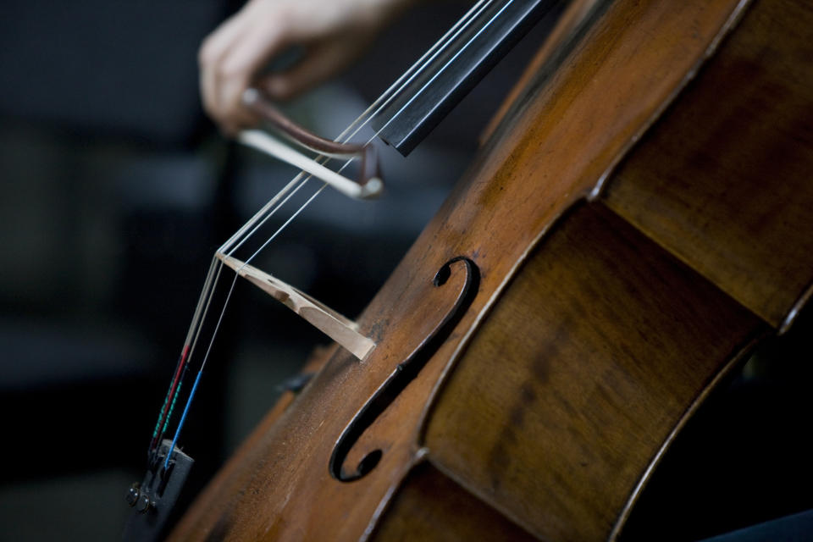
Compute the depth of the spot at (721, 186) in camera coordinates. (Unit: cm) 43.5 centimetres
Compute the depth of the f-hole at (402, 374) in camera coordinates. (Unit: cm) 44.4 centimetres
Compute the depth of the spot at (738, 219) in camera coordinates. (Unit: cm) 43.5 centimetres
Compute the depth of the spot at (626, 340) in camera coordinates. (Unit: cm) 45.2 centimetres
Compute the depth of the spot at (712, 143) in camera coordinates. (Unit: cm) 43.0 centimetres
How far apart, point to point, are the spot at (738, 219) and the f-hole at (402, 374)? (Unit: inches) 7.6 inches
